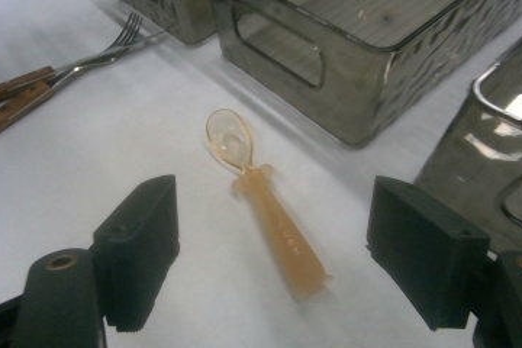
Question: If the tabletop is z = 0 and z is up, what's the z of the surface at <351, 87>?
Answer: approximately 0.049m

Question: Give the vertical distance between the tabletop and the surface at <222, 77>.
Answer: approximately 0.000m

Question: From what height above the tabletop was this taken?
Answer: approximately 0.174m

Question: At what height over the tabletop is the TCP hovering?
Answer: approximately 0.074m

